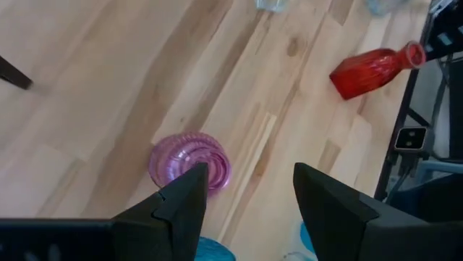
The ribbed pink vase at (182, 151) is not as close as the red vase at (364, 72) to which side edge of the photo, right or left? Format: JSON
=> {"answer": "right"}
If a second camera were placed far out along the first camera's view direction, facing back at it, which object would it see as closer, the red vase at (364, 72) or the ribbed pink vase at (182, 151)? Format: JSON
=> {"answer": "the red vase"}
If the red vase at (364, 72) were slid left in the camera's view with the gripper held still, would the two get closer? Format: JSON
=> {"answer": "yes"}
